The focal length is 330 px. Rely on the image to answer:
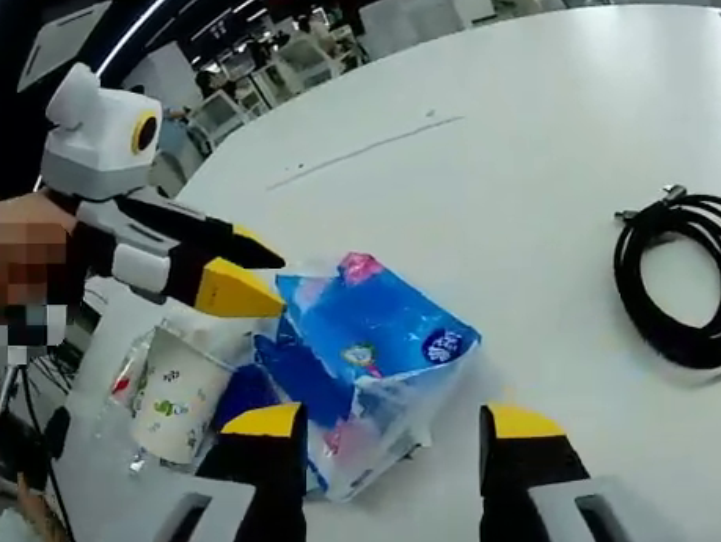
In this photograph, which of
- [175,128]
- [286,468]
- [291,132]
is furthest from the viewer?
[175,128]

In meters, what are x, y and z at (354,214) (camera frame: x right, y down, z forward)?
(-0.006, -0.054, 0.314)

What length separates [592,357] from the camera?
0.437 feet

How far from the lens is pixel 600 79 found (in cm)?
28.4

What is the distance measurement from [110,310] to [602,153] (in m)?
0.811

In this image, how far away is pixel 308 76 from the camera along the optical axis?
256.3 cm

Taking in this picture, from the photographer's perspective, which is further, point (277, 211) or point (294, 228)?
point (277, 211)

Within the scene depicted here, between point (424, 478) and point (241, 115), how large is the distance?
307.3 cm

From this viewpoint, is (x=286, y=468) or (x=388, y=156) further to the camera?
(x=388, y=156)

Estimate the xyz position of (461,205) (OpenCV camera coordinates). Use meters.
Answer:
(0.080, -0.053, 0.254)

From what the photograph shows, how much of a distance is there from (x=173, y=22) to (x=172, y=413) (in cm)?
646.5

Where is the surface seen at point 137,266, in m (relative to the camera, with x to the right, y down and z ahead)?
(-0.105, -0.001, 0.131)

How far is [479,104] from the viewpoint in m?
0.357

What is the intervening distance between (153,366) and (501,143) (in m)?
0.345

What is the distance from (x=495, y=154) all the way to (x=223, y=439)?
0.300 meters

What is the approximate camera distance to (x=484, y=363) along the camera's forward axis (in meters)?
0.164

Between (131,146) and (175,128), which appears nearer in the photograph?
(131,146)

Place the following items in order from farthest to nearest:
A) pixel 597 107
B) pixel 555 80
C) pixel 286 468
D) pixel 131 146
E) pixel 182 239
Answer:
1. pixel 555 80
2. pixel 597 107
3. pixel 182 239
4. pixel 131 146
5. pixel 286 468

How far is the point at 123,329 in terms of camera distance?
0.435m

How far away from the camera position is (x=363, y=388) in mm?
120

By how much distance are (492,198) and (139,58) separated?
257.22 inches

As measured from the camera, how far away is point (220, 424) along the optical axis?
205mm

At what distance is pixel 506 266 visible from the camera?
19.6 cm
